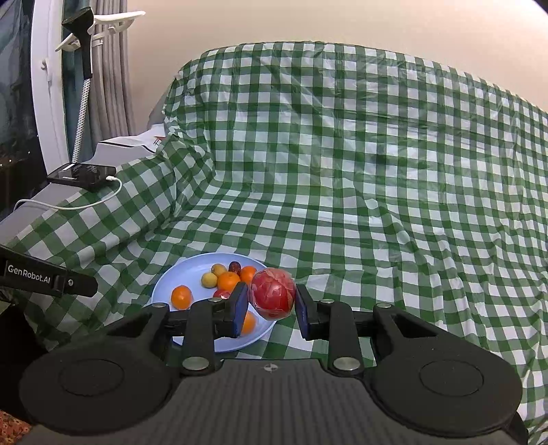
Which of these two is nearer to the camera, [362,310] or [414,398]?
[414,398]

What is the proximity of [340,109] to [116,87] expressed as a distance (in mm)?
909

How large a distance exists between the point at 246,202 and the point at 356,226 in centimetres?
27.9

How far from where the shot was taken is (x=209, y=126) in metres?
0.690

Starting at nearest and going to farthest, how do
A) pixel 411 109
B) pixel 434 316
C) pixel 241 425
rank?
1. pixel 241 425
2. pixel 434 316
3. pixel 411 109

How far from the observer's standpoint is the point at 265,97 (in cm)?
65.2

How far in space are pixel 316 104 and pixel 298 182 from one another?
0.227 meters

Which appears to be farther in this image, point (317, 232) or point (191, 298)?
point (317, 232)

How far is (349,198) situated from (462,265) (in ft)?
1.103

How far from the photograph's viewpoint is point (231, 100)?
0.665 meters

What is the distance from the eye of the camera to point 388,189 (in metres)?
0.636

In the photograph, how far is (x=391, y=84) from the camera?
0.572 metres

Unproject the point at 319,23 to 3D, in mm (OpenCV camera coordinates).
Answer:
(154, -674, 627)

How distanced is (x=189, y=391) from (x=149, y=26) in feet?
4.014

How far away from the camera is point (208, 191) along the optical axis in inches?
26.94

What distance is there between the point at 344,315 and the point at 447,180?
2.309ft

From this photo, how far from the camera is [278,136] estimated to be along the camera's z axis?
0.672 m

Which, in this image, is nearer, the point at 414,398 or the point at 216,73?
the point at 414,398

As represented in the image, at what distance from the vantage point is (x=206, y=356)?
0.061m

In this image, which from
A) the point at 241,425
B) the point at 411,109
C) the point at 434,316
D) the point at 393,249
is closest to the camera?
the point at 241,425

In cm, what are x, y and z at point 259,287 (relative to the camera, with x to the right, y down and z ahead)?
(-0.7, 3.2, 13.6)

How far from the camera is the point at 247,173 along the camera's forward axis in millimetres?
696

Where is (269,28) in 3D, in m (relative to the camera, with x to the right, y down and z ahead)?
(-0.013, -0.681, 0.674)
